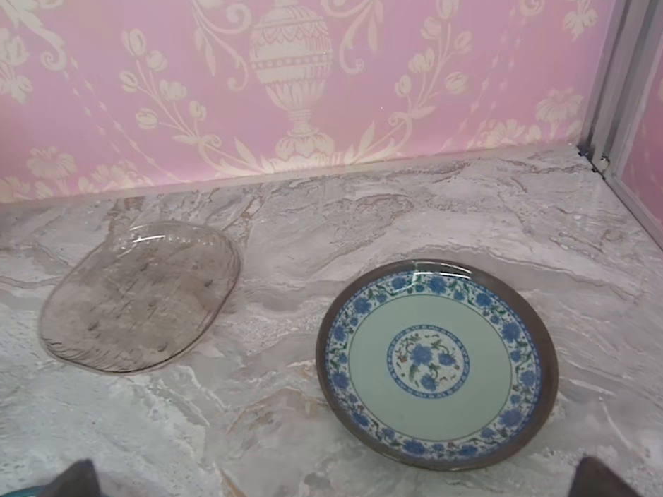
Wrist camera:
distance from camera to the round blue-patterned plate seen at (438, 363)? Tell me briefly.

It's roughly 0.323 m from the lens.

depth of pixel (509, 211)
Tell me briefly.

0.429 m.

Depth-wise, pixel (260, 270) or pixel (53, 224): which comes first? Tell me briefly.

Pixel (260, 270) is closer to the camera.

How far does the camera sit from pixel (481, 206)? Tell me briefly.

Pixel (481, 206) sits about 0.436 m away.

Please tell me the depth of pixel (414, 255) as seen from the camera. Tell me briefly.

About 0.402 m.

